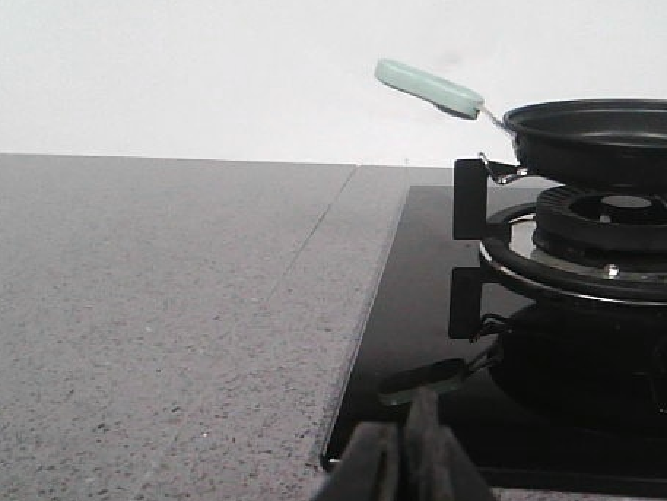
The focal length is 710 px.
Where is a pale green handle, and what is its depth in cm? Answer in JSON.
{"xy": [450, 97], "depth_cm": 40.3}
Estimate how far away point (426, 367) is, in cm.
31.9
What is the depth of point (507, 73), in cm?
67.8
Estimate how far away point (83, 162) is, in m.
0.70
